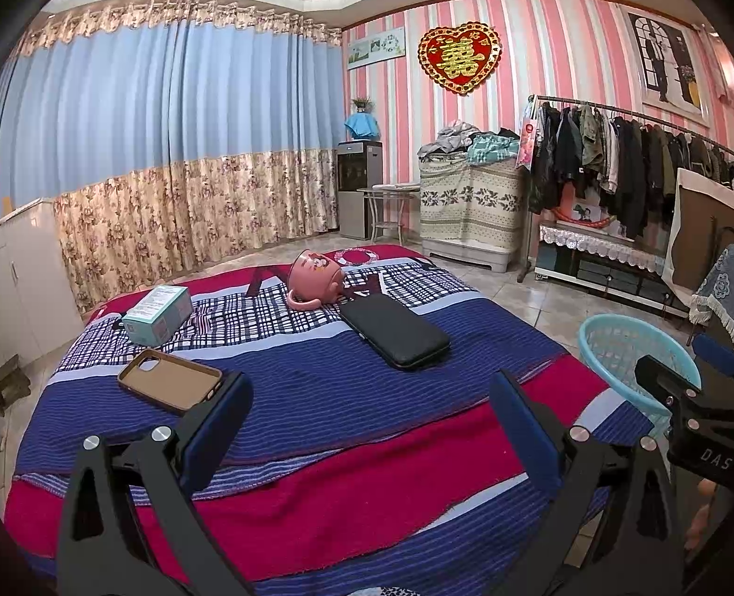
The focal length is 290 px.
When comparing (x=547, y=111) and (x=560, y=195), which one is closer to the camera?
(x=547, y=111)

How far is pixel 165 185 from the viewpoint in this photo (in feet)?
5.705

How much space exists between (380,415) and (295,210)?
9.219ft

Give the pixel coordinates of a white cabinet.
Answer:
(23, 285)

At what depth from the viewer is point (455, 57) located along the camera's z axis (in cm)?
185.9

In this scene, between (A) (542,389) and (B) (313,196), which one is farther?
(B) (313,196)

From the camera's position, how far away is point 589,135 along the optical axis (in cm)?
109.3

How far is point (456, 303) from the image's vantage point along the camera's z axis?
1.393ft

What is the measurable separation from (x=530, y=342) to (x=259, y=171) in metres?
2.656

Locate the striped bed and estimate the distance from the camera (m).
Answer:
(323, 398), 0.271 m

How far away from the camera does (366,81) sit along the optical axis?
2.514 m

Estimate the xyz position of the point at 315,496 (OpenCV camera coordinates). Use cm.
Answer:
(-3.8, 14.4, 17.1)

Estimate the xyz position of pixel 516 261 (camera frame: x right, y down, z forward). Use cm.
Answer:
(119.4, -28.8, 208.3)

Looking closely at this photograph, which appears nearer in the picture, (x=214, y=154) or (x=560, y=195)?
(x=560, y=195)

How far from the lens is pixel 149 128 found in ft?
4.780

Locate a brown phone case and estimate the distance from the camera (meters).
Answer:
(170, 380), 0.280 meters

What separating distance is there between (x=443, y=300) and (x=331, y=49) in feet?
11.305

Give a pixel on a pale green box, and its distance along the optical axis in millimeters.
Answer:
[159, 314], 332 millimeters

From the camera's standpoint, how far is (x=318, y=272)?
421 mm

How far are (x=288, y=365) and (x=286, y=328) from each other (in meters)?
0.087

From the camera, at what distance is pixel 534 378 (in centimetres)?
26.8

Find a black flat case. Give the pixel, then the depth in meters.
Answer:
(395,330), 0.354 meters
